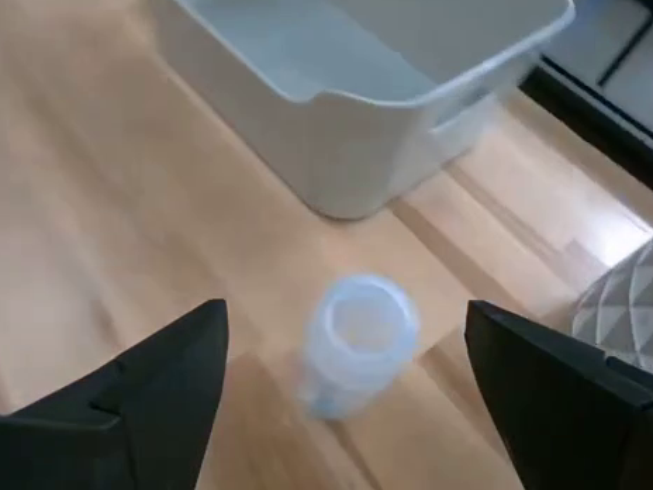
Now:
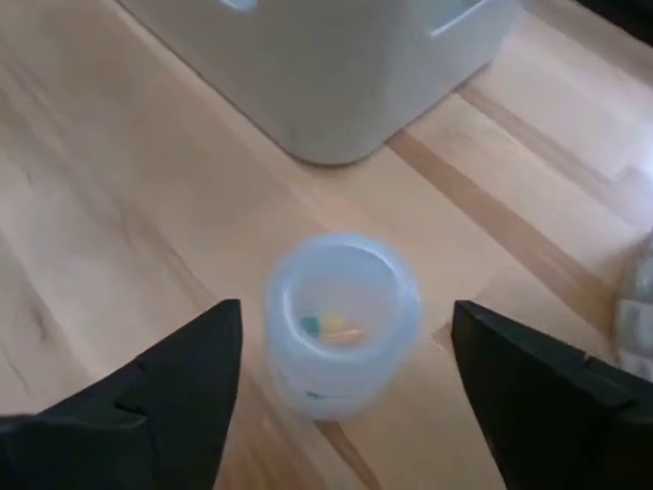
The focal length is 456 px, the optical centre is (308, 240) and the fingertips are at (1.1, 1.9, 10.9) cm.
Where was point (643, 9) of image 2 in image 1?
[590, 119]
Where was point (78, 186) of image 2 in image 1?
[136, 216]
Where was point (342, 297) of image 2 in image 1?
[360, 320]
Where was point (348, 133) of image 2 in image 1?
[358, 197]
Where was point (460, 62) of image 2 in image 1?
[450, 146]
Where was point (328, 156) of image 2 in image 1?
[341, 212]
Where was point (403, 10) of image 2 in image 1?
[414, 120]
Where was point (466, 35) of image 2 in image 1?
[455, 130]
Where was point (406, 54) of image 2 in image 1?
[411, 145]
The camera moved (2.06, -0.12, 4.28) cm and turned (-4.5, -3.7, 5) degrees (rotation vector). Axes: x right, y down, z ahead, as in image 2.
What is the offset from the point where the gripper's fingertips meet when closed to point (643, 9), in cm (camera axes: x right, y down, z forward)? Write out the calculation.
In image 1: (590, 119)
Lens distortion: small
With the camera's turn undone = (590, 119) rotated by (4.5, 3.7, -5) degrees = (627, 46)
Parallax in y = 46 - 9 = 37 px
Pixels from centre = 46 - 240 = -194 px
Depth = (focal length × move down - pixels from centre × move ahead) / parallax = (456 × (-0.12) - (-194) × 4.28) / 37 = (-54.72 - (-830.32)) / 37 = 775.6 / 37 = 21.0 cm
Right of the camera ≈ 15.7 cm
Down from the camera ≈ -10.8 cm
Offset = (right, down, depth) - fingertips = (15.7, -10.8, 21.0) - (1.1, 1.9, 10.9) = (14.6, -12.7, 10.1) cm
Would closing now pinch that exact spot? no
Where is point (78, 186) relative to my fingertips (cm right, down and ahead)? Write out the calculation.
In image 1: (136, 216)
Lens distortion: small
With the camera's turn undone = (136, 216) rotated by (4.5, 3.7, -5) degrees = (165, 194)
Parallax in x = 165 - 78 = 87 px
Pixels from centre = 165 - 308 = -143 px
Depth = (focal length × move right - pixels from centre × move ahead) / parallax = (456 × 2.06 - (-143) × 4.28) / 87 = (939.36 - (-612.04)) / 87 = 1551.4 / 87 = 17.8 cm
Right of the camera = (x - centre x) × depth / focal length = (78 - 308) × 17.8 / 456 = -9.0 cm
Down from the camera = (y - centre y) × depth / focal length = (186 - 240) × 17.8 / 456 = -2.1 cm
Offset = (right, down, depth) - fingertips = (-9.0, -2.1, 17.8) - (1.1, 1.9, 10.9) = (-10.1, -4.0, 6.9) cm
Would closing now pinch that exact spot? no
